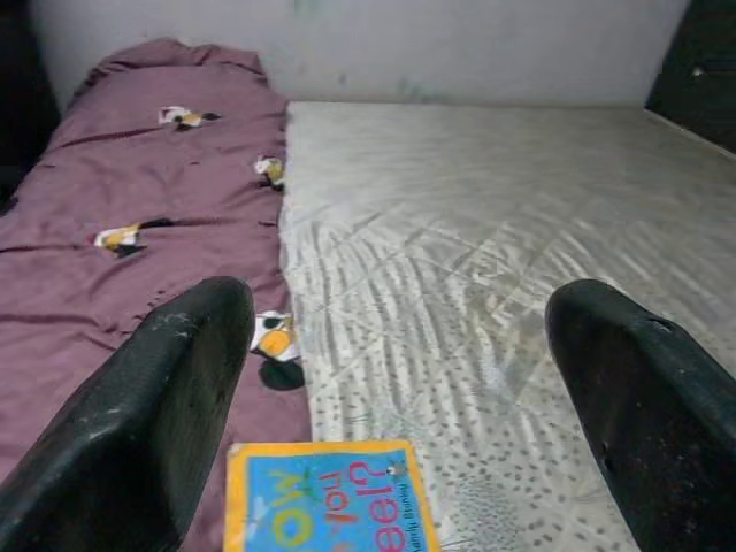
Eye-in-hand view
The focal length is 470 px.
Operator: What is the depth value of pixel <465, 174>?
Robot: Roughly 103.5 cm.
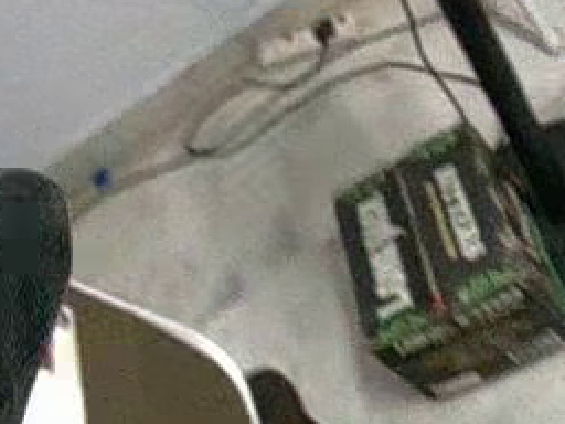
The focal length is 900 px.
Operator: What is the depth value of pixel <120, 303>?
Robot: Roughly 44.3 cm.
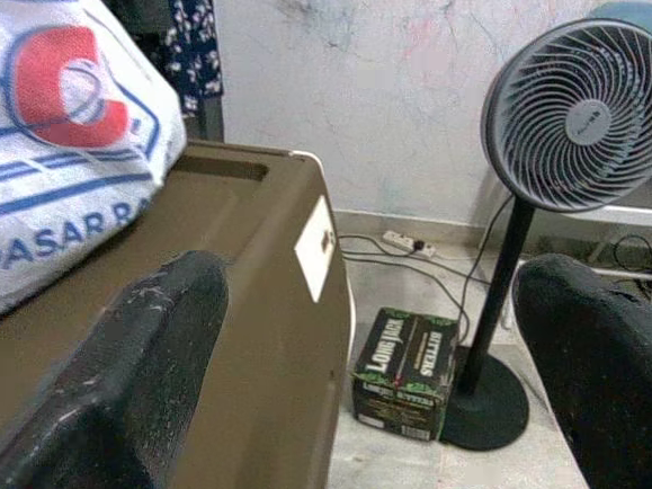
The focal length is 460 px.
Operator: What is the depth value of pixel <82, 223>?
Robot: Roughly 25.5 cm.
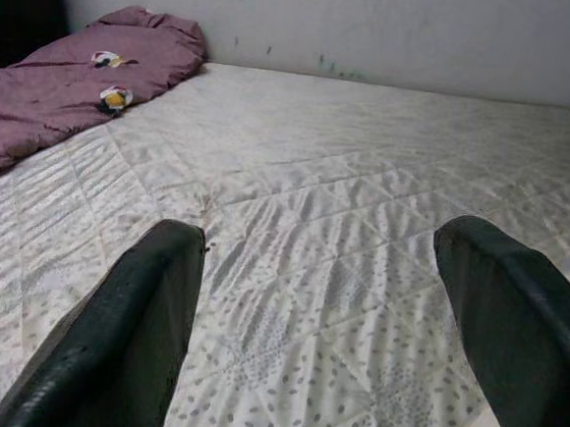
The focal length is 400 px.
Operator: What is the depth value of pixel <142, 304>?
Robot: Roughly 6.5 cm.
